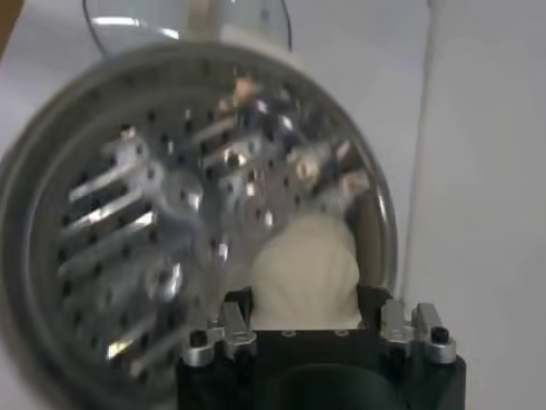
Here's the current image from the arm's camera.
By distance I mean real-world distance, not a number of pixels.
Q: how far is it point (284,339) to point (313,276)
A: approx. 72 mm
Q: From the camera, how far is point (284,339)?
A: approx. 155 mm
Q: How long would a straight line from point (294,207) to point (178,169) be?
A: approx. 111 mm
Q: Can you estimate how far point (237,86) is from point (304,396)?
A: approx. 247 mm
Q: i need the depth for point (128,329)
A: approx. 294 mm
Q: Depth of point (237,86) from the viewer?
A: approx. 306 mm
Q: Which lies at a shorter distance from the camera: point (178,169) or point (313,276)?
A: point (313,276)
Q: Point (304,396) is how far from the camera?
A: approx. 124 mm
